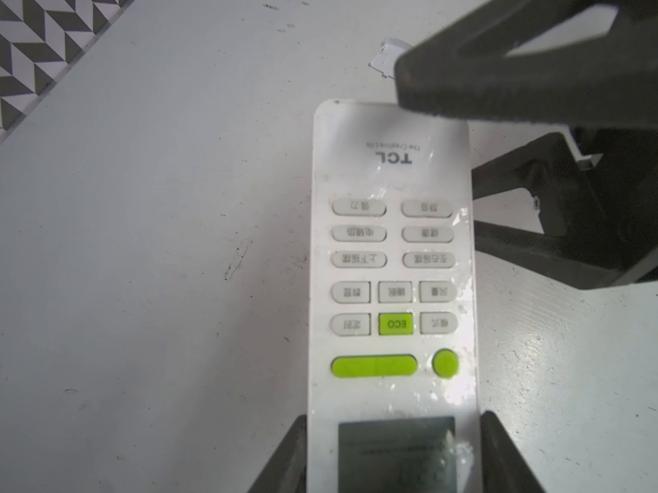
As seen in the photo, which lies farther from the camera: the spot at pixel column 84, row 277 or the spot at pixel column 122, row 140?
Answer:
The spot at pixel column 122, row 140.
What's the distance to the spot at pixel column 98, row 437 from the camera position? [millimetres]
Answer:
Around 246 millimetres.
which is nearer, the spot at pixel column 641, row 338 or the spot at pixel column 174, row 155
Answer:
The spot at pixel column 641, row 338.
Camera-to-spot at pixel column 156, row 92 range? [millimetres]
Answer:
Around 372 millimetres.
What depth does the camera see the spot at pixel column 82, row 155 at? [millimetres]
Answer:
Around 354 millimetres.
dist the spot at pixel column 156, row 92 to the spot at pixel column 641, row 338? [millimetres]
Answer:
Around 535 millimetres.
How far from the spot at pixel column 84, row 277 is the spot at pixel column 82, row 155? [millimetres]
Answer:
Around 128 millimetres.
